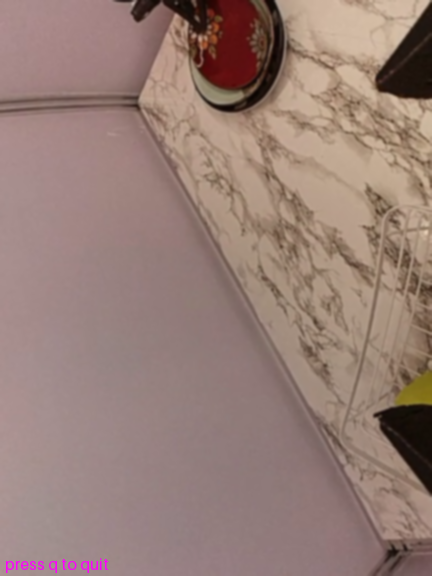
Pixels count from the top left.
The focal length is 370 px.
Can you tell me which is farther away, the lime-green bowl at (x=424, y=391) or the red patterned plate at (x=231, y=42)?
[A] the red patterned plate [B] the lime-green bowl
[A]
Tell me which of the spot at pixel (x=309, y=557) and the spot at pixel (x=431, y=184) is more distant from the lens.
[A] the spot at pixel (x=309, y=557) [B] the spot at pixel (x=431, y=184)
[A]
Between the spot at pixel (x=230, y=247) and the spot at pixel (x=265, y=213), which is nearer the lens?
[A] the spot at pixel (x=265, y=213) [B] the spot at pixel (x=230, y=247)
[A]
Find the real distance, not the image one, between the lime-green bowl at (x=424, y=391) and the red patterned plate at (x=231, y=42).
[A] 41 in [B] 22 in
[B]
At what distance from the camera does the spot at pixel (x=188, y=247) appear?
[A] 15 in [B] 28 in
[B]
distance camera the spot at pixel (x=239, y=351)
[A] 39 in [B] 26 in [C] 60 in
[B]
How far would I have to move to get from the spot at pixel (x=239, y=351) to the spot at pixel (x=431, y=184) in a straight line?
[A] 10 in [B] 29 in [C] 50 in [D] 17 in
[D]
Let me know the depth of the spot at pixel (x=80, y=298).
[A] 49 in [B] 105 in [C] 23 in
[C]
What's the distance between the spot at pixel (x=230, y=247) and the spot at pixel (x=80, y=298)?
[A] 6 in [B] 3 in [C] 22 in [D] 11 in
[D]
